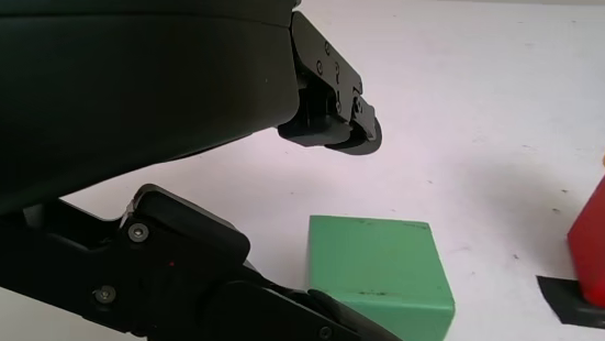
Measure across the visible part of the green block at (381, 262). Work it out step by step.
Physical span ≈ 6.0 cm
Endpoints: (311, 218), (454, 309)
Apparent span = sqrt((454 - 311)^2 + (309 - 218)^2) = 169 px
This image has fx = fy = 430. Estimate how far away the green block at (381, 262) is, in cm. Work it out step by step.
Distance = focal length * physical span / apparent span = 430 * 6.0 / 169 = 15.3 cm
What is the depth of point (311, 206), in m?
0.25
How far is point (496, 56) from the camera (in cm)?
40.8
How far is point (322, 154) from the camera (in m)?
0.29
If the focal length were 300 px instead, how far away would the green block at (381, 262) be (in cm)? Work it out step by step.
Distance = focal length * physical span / apparent span = 300 * 6.0 / 169 = 10.7 cm
